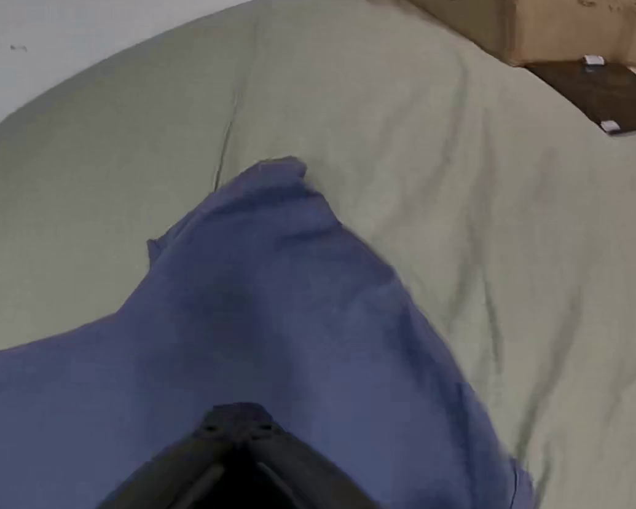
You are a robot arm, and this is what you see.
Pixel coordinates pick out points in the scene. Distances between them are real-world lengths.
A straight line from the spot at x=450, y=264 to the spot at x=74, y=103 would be 74.6 cm long.
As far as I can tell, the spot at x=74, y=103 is 56.2 cm from the camera.
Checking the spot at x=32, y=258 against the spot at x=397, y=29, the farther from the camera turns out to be the spot at x=397, y=29.
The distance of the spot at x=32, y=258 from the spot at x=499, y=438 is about 46.6 cm.
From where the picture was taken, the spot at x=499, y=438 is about 17.4 cm away.
